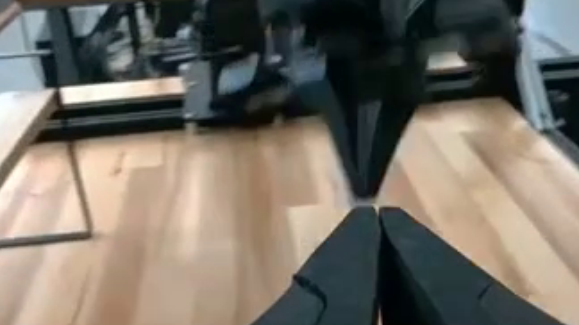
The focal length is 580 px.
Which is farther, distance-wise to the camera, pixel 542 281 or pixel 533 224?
pixel 533 224

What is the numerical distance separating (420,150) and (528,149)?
0.411ft

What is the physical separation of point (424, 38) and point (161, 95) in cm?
55.7

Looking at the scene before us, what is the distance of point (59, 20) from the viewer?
68.24 inches

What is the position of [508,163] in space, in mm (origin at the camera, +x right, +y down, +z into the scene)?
(246, 1, 633)

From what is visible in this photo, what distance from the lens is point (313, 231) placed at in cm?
55.0

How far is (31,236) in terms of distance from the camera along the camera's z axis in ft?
1.882

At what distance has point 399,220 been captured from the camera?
96 mm

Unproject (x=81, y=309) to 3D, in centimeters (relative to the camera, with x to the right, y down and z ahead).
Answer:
(-16.6, 11.8, 48.2)

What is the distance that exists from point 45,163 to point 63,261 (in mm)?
207

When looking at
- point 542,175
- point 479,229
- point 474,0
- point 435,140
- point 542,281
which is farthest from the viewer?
point 435,140

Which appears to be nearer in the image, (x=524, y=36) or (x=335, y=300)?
(x=335, y=300)

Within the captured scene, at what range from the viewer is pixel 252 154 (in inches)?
27.16

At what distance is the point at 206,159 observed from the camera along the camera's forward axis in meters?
0.688

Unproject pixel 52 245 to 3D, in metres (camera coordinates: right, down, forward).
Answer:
(-0.220, 0.077, 0.561)

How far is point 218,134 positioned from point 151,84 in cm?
20.5

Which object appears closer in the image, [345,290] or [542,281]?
[345,290]

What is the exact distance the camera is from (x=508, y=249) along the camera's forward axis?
0.506 meters

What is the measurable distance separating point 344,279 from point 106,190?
604 millimetres

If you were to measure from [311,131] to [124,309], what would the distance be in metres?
0.339

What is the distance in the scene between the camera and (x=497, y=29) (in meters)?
0.323

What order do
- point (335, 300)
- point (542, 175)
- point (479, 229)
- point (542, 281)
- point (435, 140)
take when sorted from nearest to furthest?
point (335, 300), point (542, 281), point (479, 229), point (542, 175), point (435, 140)

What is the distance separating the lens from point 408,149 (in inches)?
26.65
